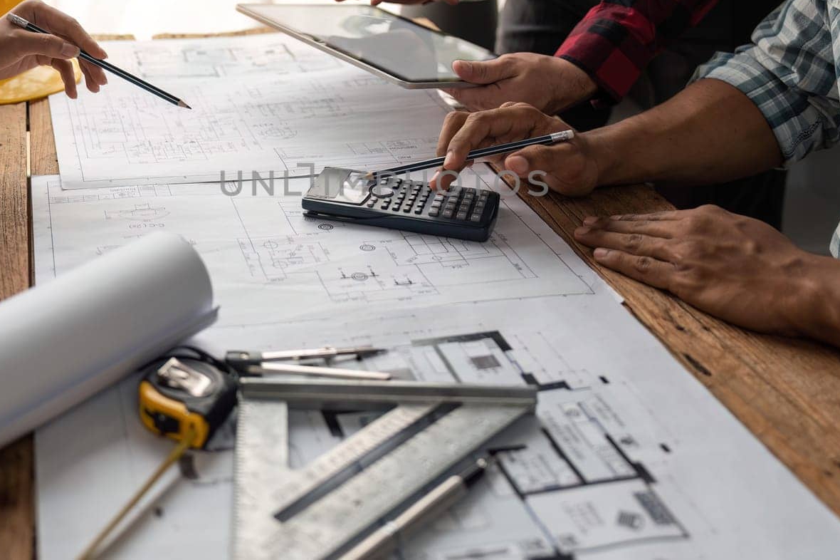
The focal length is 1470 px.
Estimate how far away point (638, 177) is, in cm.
126.5
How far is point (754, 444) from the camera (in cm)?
93.6
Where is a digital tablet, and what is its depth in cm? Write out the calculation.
Location: (373, 41)
Edge pixels: (238, 5), (493, 58)
Apparent size = √((493 − 238)² + (58 − 5)²) = 260 px
Actual size ≈ 25.5 cm
Depth = focal length × actual size / apparent size = 1470 × 25.5 / 260 = 144.2 cm
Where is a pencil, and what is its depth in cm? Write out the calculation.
Location: (478, 152)
Edge pixels: (367, 175), (574, 134)
Apparent size = √((574 − 367)² + (175 − 134)²) = 211 px
Actual size ≈ 17.7 cm
Depth = focal length × actual size / apparent size = 1470 × 17.7 / 211 = 123.3 cm
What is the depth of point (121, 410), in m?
0.952
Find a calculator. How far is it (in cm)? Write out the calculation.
Location: (401, 204)
Edge pixels: (307, 192), (495, 217)
Apparent size = √((495 − 307)² + (217 − 192)²) = 190 px
Actual size ≈ 15.1 cm
Depth = focal length × actual size / apparent size = 1470 × 15.1 / 190 = 116.8 cm
